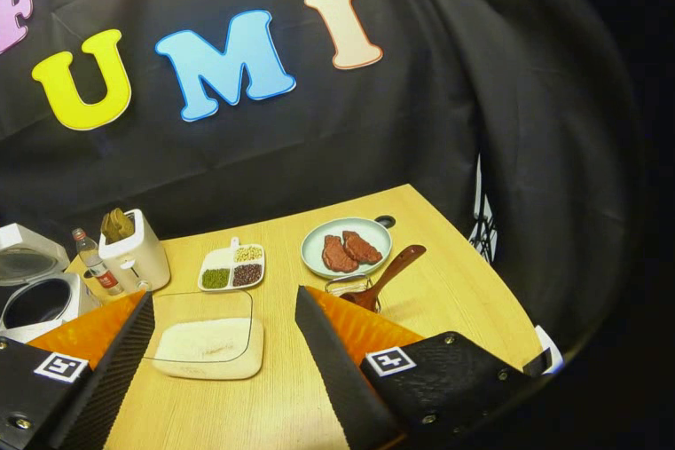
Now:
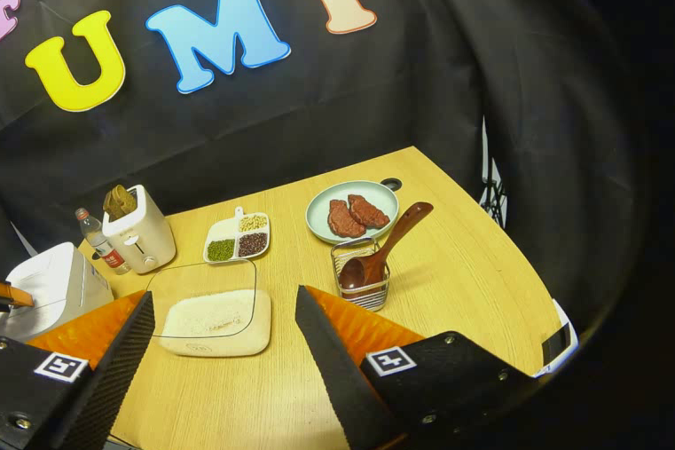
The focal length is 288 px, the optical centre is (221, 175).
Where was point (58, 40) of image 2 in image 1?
[66, 55]
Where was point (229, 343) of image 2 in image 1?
[221, 367]
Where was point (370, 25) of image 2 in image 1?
[375, 61]
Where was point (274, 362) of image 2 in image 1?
[265, 385]
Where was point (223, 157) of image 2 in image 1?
[221, 186]
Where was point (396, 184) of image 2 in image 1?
[390, 221]
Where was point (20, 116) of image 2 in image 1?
[22, 129]
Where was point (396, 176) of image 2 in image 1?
[390, 213]
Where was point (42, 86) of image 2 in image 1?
[46, 101]
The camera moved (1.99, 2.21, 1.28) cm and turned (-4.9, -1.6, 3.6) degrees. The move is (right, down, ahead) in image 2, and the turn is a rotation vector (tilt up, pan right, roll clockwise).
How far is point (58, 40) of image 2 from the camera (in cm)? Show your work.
In image 1: (66, 55)
Lens distortion: too large to triangulate
Depth by eye ~ 71.0 cm
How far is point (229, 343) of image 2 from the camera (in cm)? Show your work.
In image 1: (221, 367)
Lens distortion: too large to triangulate
Depth by eye ~ 34.5 cm
